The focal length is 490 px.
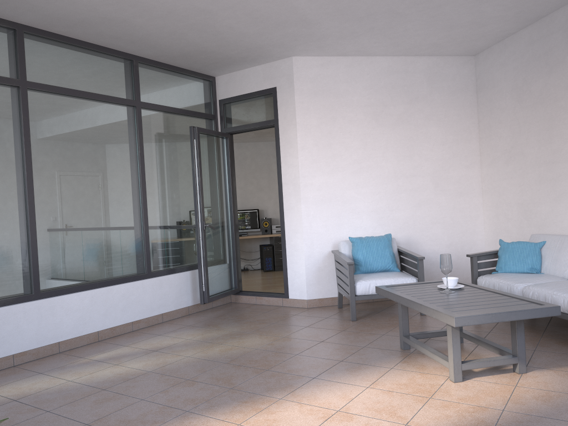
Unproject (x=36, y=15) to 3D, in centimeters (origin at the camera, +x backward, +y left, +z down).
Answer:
(-411, 206, -165)

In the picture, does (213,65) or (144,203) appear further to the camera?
(213,65)

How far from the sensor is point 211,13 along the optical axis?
14.1 feet

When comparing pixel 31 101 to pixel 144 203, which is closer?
pixel 31 101

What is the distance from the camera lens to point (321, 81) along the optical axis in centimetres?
571

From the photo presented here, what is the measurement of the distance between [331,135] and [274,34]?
137 cm

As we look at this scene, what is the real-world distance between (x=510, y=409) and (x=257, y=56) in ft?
14.2

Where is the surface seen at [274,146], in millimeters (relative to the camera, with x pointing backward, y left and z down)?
(-10511, 196, -1428)

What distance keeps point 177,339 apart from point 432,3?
383 cm

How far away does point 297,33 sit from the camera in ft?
16.0

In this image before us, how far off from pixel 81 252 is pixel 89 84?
164 cm

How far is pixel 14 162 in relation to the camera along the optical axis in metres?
4.19

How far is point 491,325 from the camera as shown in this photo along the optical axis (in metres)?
4.45

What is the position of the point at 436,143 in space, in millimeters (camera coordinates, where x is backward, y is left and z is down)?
(-5967, -1854, -844)

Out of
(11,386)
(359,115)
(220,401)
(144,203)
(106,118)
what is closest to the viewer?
(220,401)

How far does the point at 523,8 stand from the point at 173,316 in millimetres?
4729

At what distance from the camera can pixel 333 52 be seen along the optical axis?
5.58 m

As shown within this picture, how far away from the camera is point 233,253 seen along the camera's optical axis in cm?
619

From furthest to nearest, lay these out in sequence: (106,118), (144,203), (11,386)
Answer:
(144,203) → (106,118) → (11,386)

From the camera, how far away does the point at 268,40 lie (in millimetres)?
5067

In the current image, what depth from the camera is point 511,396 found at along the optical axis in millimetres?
2859

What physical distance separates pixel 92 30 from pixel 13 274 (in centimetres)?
228

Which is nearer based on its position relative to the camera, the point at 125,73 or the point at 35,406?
the point at 35,406
